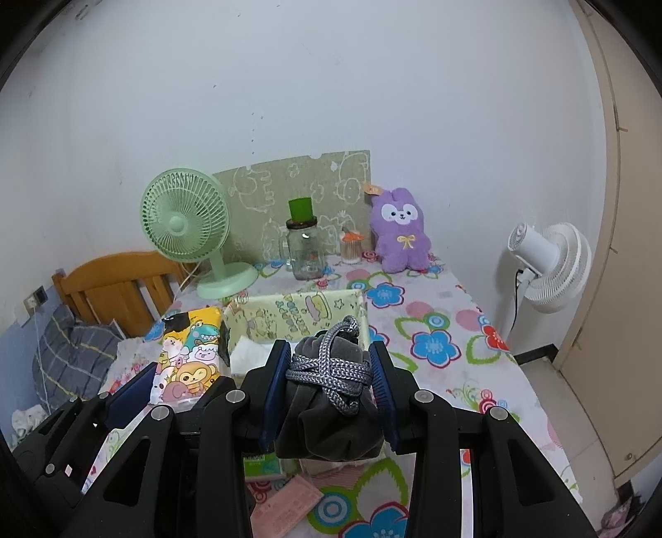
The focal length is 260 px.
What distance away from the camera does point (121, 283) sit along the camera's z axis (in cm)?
72.3

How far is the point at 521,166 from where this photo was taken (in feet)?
1.884

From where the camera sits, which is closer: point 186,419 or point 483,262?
point 186,419

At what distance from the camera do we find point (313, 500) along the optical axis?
185 millimetres

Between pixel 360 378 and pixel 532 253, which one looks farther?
pixel 532 253

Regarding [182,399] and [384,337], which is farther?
[384,337]

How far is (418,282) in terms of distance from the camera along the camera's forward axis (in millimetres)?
531

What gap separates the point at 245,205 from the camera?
654 millimetres

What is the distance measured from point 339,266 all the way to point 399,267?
154 millimetres

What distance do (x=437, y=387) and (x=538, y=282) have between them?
555 millimetres

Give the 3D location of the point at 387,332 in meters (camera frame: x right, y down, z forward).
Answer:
(0.096, 0.080, 0.409)

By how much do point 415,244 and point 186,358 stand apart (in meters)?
0.532

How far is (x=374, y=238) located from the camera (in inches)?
27.65

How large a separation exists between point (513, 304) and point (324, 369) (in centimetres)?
81.6

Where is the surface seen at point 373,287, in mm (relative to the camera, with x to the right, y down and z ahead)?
(96, 7, 541)

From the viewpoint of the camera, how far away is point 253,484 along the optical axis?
207 millimetres

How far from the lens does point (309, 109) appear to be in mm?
531

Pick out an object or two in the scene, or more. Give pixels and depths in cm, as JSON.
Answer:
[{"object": "grey pouch", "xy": [326, 418], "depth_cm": 8.5}]
